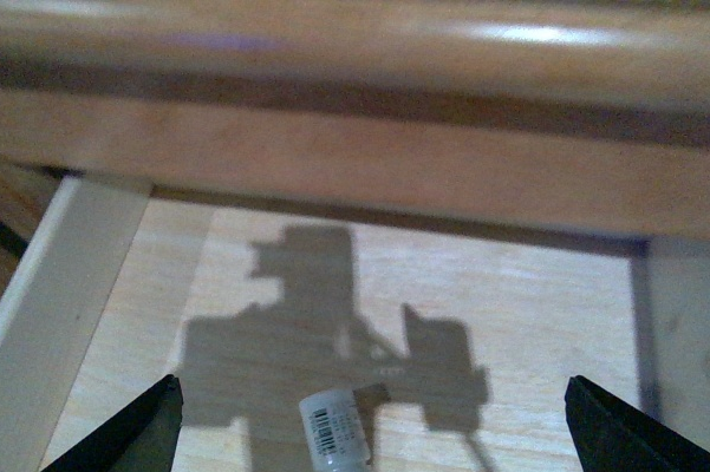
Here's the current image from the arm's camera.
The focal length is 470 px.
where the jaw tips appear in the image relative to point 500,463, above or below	above
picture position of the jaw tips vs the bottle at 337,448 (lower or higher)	higher
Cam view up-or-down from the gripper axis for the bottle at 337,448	down
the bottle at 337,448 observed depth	0.23 metres
